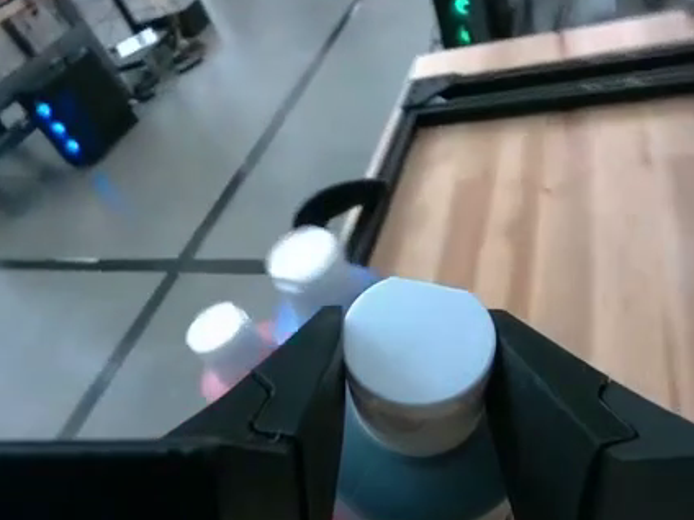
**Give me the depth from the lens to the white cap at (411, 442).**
Looks like 93 mm.

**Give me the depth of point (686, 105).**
Looks like 479 mm.

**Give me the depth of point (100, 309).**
Looks like 2074 mm.

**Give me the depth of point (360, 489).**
Looks like 100 mm.

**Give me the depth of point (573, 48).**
Looks like 602 mm.

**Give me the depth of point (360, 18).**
Looks like 3337 mm.

